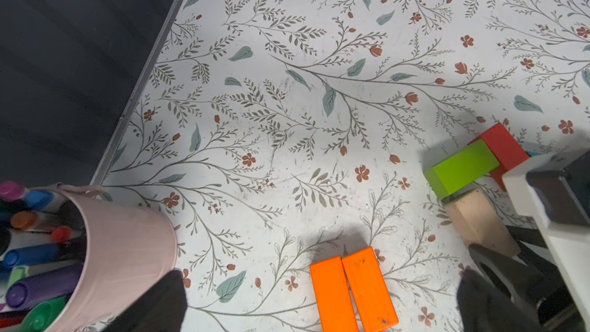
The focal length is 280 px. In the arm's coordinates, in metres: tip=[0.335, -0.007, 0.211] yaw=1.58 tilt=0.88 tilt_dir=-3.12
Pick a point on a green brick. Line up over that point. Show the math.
Green brick: pixel (473, 162)
Going straight down, the gripper lands at: (324, 265)
Offset right in the image ~ 0.148 m
Offset up in the image ~ 0.086 m
Image right, in the arm's axes = (cos(yaw), sin(yaw)) = (cos(1.58), sin(1.58)) = (-0.009, 1.000)
Image up, in the arm's axes = (-sin(yaw), cos(yaw)) = (-1.000, -0.009)
Move = offset right * image right + offset up * image up = 0.148 * (-0.009, 1.000) + 0.086 * (-1.000, -0.009) = (-0.087, 0.147) m
New position = tip + move = (0.335, -0.007) + (-0.087, 0.147) = (0.248, 0.140) m
Length of the move = sqrt((-0.087)**2 + 0.147**2) = 0.171 m
Already lined up (within 0.02 m)? 0.171 >= 0.02, so no
